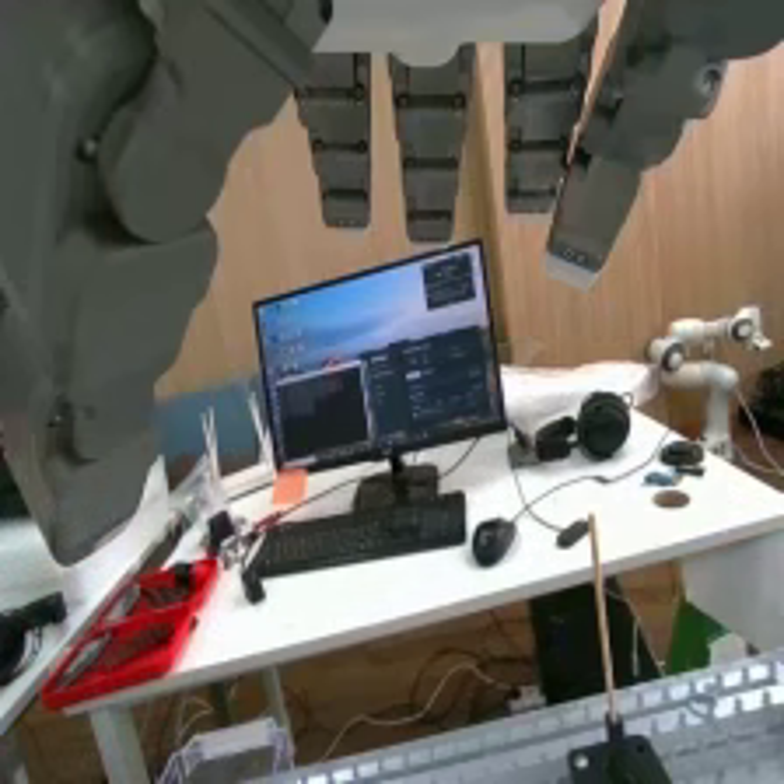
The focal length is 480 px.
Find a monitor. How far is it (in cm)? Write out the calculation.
Pixel: (393, 362)
Opposite edges: (265, 380), (492, 339)
Span in the image = √((492 - 265)² + (380 - 339)²) = 231 px
Actual span ≈ 53.0 cm
Distance = focal length · actual span / span in the image = 480 · 53.0 / 231 = 110.1 cm
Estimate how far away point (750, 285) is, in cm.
269.0
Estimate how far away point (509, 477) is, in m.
1.07
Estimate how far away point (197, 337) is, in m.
2.70
